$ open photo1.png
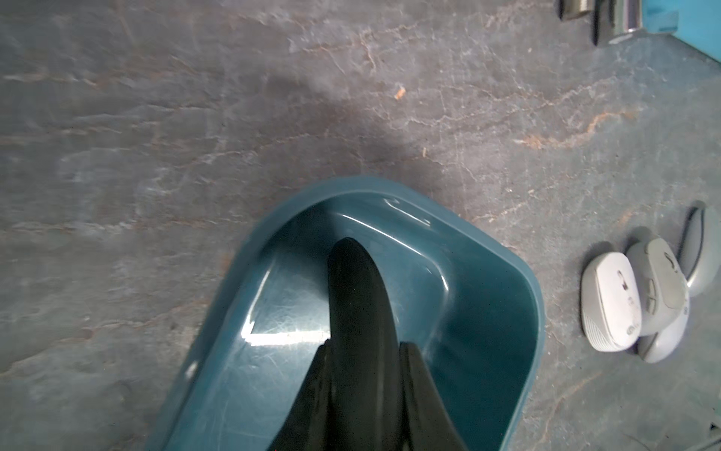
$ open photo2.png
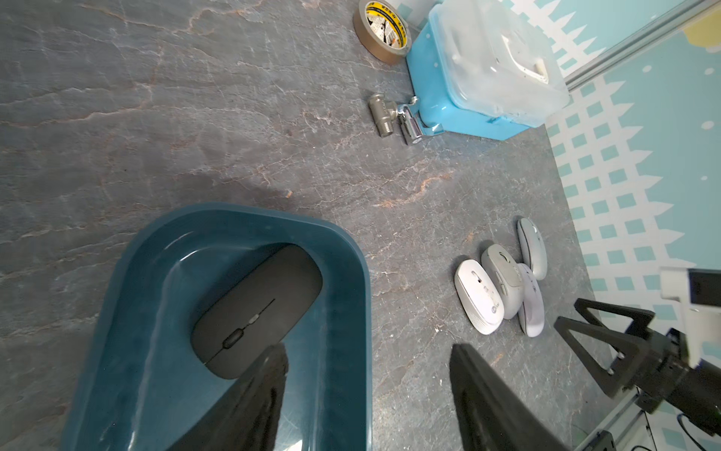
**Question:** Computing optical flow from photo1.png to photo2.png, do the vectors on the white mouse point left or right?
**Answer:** left

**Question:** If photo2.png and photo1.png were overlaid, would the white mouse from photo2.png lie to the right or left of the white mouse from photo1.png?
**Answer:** left

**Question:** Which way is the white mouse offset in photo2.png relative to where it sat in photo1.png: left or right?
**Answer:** left

